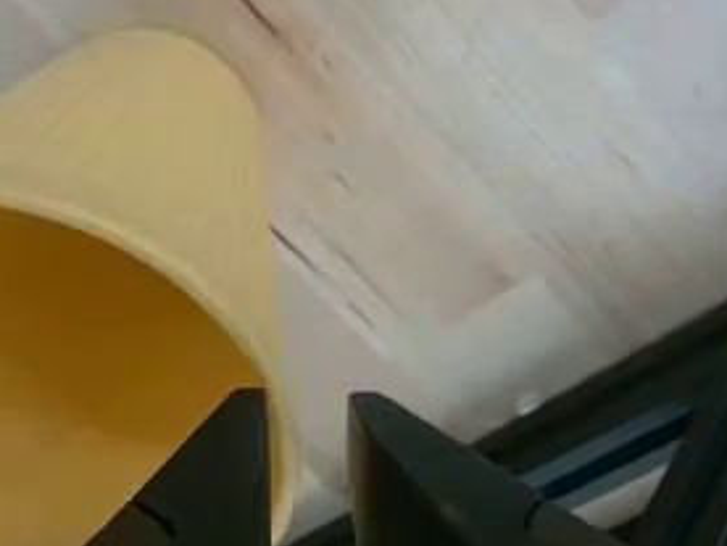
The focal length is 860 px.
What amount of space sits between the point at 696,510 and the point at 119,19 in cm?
16.4

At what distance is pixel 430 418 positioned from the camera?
0.250 m

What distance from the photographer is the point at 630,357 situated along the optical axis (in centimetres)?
23.8

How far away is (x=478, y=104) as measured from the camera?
200 millimetres

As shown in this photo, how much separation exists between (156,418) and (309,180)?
0.239ft

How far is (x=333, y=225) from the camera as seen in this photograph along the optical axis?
0.216 meters

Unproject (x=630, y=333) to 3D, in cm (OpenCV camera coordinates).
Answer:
(6.8, 1.6, 23.4)

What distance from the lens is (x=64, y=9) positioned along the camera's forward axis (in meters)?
0.185

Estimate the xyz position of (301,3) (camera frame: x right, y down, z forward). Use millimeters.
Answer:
(-14, -58, 186)

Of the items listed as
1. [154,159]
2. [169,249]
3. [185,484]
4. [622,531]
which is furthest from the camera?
[622,531]

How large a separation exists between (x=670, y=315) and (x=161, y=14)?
0.146m

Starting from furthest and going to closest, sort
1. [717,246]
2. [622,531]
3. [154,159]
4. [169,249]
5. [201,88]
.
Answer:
[622,531] > [717,246] > [201,88] > [154,159] > [169,249]

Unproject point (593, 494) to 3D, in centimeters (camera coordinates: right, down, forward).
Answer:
(6.0, 5.9, 23.9)

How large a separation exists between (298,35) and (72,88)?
0.214ft

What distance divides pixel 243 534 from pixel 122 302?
0.417 ft

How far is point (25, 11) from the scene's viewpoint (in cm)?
18.5

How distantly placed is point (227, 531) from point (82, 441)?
3.95 inches

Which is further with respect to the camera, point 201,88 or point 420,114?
point 420,114

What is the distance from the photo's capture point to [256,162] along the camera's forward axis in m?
0.171

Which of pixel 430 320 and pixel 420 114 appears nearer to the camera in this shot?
pixel 420 114

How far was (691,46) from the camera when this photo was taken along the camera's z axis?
19.4 centimetres

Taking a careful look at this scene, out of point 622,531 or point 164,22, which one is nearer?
point 164,22

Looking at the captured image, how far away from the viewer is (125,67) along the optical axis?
0.156 metres
